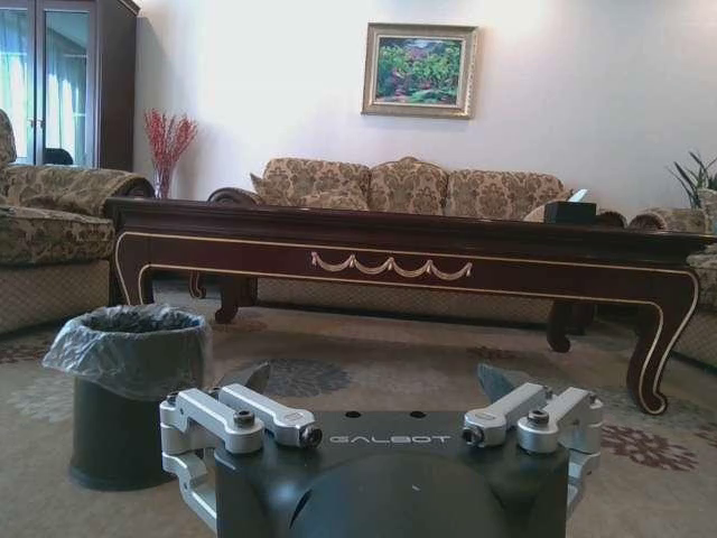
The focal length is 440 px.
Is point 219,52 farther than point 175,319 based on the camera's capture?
Yes

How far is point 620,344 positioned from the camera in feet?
7.17

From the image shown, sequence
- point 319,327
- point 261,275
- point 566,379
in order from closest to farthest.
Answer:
point 261,275 → point 566,379 → point 319,327

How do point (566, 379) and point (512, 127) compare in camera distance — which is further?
point (512, 127)

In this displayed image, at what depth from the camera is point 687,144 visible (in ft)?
10.22

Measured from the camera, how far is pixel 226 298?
2095 mm

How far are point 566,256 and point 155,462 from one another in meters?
1.11

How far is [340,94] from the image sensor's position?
3335 mm

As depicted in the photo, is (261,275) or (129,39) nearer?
(261,275)

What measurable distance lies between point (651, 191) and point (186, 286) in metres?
3.40

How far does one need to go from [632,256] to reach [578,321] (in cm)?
125.3

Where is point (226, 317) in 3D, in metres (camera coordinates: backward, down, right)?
(-2.100, 0.220, -0.608)

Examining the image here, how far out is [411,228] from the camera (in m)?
1.25

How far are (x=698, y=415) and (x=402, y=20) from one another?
3.09 metres

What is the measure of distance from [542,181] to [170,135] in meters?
2.75

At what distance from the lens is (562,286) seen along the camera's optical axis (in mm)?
1238

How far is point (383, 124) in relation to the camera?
332.6 cm

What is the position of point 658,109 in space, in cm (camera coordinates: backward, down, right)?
(-311.9, -116.4, 217.5)

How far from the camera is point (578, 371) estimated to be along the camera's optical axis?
5.371ft

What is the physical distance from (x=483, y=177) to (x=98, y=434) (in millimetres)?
2778

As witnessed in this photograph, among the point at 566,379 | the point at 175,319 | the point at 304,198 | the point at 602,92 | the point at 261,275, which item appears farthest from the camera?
the point at 602,92

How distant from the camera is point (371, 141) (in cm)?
334.6

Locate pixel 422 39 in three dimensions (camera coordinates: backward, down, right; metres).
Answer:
(-3.234, -1.718, 0.508)
